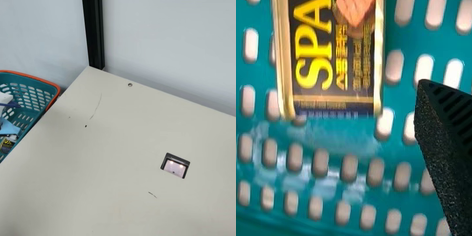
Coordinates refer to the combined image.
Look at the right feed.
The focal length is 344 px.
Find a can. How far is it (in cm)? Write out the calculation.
Position in the image: (326, 17)
Opposite edges: (273, 21), (383, 16)
Span in the image = √((383 - 273)² + (21 - 16)²) = 110 px
Actual span ≈ 5.0 cm
Depth = focal length × actual span / span in the image = 344 × 5.0 / 110 = 15.6 cm
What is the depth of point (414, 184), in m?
0.23
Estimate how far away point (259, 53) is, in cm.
22.0
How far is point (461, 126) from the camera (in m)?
0.10
